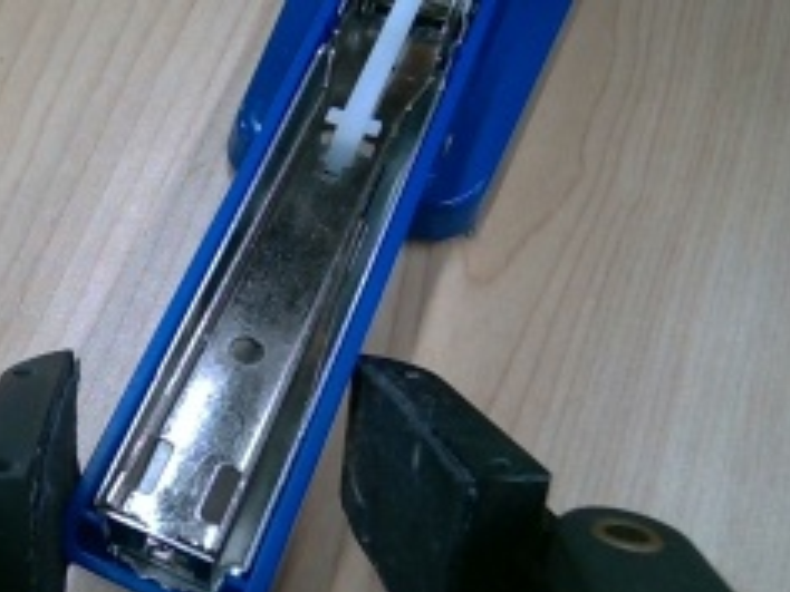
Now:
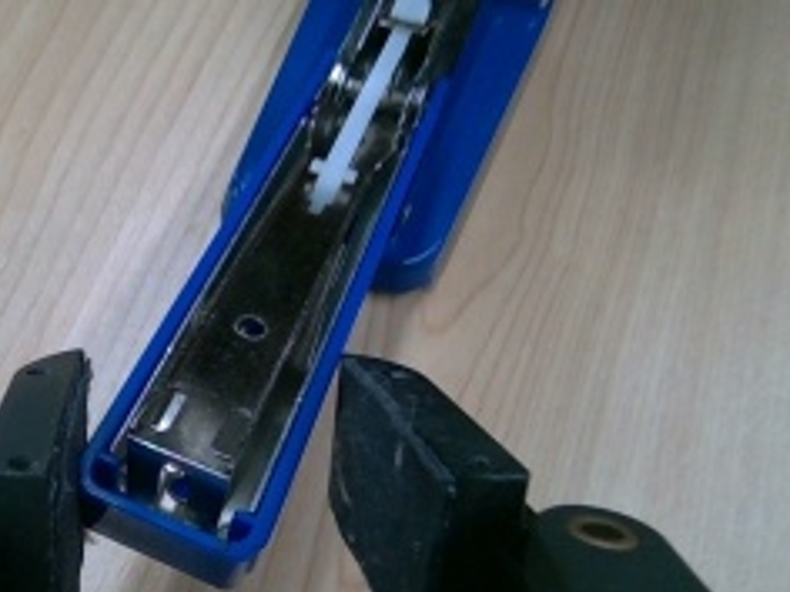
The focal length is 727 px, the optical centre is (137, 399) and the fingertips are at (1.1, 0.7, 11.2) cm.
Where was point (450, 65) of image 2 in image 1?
out of view
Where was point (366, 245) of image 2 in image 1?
[394, 207]
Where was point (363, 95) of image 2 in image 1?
[397, 5]
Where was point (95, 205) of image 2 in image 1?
[84, 143]
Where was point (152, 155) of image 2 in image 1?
[149, 83]
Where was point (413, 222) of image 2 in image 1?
[454, 156]
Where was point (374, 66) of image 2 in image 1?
out of view
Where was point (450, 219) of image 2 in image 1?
[496, 154]
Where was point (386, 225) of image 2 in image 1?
[423, 167]
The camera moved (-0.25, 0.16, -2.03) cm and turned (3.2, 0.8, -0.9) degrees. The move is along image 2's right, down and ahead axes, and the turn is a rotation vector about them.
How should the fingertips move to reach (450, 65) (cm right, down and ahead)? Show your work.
Same point in image 1: out of view, so can't triangulate
Depth by eye ≈ 14.0 cm
Right of the camera = (x − centre x) × depth ÷ focal length = (450 − 137) × 14.0 ÷ 727 = 6.0 cm
Down from the camera = (y − centre y) × depth ÷ focal length = (65 − 399) × 14.0 ÷ 727 = -6.4 cm
Offset = (right, down, depth) − fingertips = (6.0, -6.4, 14.0) − (1.1, 0.7, 11.2) = (4.9, -7.1, 2.8) cm
Between the fingers? no
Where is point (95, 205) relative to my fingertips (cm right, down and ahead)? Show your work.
Same point in image 1: (84, 143)
Lens distortion: small
With the camera's turn undone = (84, 143) rotated by (-3.2, -0.8, 0.9) degrees = (78, 187)
Parallax in y = 187 − 205 = -18 px
Pixels from centre = 187 − 399 = -212 px
Depth = (focal length × move down − pixels from centre × move ahead) ÷ parallax = (727 × 0.16 − (-212) × (-2.03)) ÷ (-18) = (116.32 − 430.36) ÷ (-18) = -314.04 ÷ (-18) = 17.4 cm
Right of the camera = (x − centre x) × depth ÷ focal length = (95 − 137) × 17.4 ÷ 727 = -1.0 cm
Down from the camera = (y − centre y) × depth ÷ focal length = (205 − 399) × 17.4 ÷ 727 = -4.6 cm
Offset = (right, down, depth) − fingertips = (-1.0, -4.6, 17.4) − (1.1, 0.7, 11.2) = (-2.1, -5.3, 6.2) cm
Between the fingers? no
